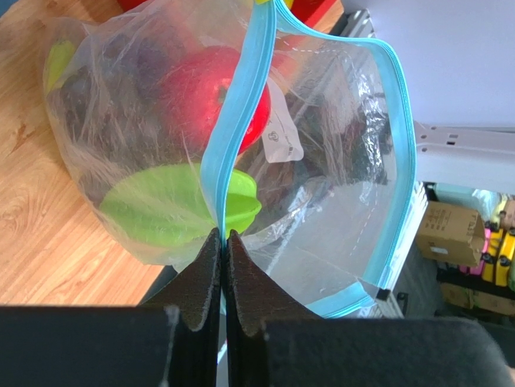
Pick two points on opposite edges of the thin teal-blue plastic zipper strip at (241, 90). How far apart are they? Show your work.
Real span ≈ 7.7 cm
Edge pixels: (209, 210), (266, 1)
Span in pixels = √((266 − 209)² + (210 − 1)²) = 217 px
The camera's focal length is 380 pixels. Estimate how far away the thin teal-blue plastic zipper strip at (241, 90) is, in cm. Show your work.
Depth = focal length × real span ÷ span in pixels = 380 × 7.7 ÷ 217 = 13.5 cm
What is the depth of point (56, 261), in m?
0.34
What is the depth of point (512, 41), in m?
0.60
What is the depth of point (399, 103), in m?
0.21
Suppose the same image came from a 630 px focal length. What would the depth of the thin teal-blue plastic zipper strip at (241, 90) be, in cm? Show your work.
Depth = focal length × real span ÷ span in pixels = 630 × 7.7 ÷ 217 = 22.4 cm
